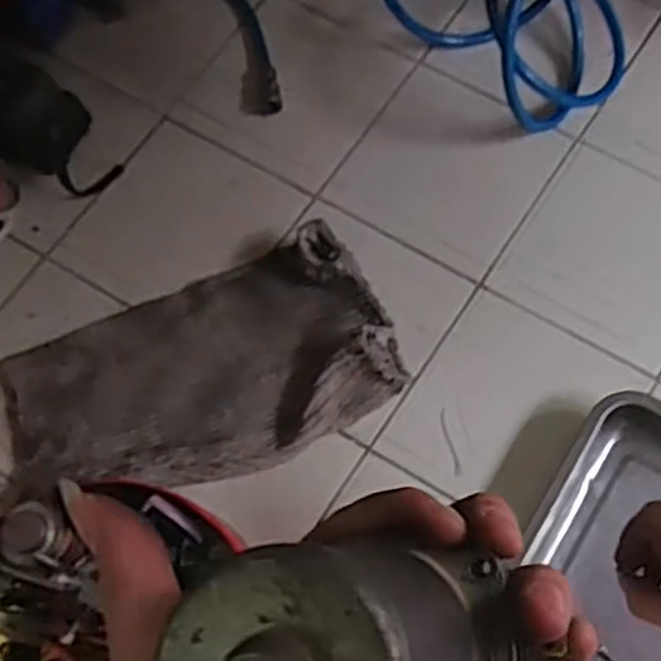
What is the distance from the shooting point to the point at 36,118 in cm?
97.1

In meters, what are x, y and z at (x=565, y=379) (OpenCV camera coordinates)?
(0.221, 0.046, 0.814)

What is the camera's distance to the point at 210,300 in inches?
35.71

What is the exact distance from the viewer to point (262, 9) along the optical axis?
1069 mm

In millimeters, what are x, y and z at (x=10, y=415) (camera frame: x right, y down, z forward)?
(-295, 84, 896)

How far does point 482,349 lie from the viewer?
84.7cm

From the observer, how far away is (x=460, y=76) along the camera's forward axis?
3.271ft

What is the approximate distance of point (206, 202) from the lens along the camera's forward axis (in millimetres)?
970

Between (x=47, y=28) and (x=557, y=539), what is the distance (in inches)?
30.50

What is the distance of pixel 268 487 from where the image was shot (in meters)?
0.837

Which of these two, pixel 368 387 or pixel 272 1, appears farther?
pixel 272 1

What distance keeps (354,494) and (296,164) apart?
0.359m

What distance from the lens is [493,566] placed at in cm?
21.7

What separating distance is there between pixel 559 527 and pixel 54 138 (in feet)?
2.102

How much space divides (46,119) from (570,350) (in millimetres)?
573

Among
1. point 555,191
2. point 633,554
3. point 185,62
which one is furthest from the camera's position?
point 185,62

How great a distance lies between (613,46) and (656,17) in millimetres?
96

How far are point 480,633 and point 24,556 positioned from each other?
2.055ft

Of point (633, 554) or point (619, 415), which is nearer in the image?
point (633, 554)

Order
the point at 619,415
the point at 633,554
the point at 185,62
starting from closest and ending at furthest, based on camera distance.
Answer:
the point at 633,554
the point at 619,415
the point at 185,62

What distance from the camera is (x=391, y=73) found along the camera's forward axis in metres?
1.008

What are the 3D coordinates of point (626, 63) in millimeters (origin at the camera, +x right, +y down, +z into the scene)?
(315, -282, 941)
